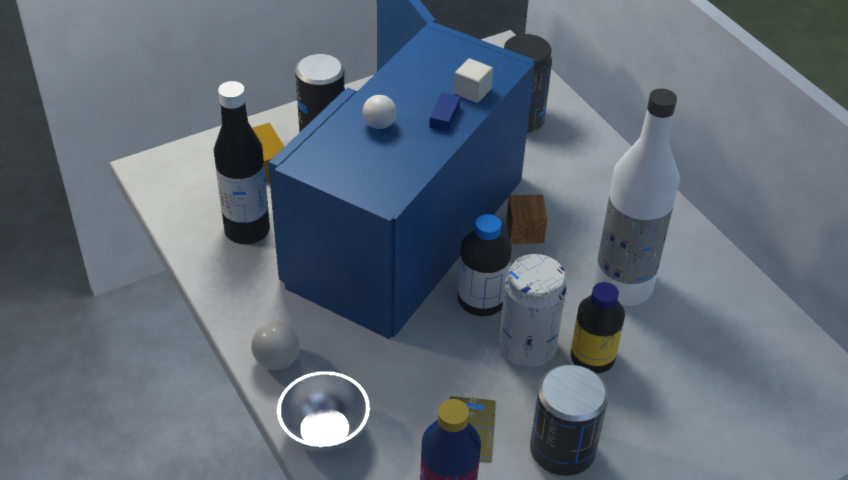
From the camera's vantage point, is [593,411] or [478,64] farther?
[478,64]

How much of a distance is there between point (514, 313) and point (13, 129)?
5.428ft

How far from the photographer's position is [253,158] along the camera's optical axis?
1.45 metres

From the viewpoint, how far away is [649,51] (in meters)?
1.65

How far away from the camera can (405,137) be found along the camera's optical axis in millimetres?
1395

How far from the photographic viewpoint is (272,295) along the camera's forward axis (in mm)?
1485

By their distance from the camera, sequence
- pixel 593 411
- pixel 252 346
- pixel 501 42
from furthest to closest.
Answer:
1. pixel 501 42
2. pixel 252 346
3. pixel 593 411

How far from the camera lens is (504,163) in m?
1.55

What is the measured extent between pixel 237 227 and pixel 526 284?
40.8 centimetres

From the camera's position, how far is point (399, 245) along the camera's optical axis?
134.0 centimetres

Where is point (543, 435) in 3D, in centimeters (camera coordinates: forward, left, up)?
(127.4, -12.8, -20.9)

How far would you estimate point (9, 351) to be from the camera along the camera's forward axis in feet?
7.19

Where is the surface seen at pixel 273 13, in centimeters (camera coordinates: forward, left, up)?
(207.4, 26.2, 39.4)

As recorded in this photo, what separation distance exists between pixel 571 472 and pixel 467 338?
0.22m

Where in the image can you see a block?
[473, 80]

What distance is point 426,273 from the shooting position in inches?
57.25

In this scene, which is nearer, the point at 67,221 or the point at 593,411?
the point at 593,411

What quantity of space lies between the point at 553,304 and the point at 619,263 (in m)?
0.14
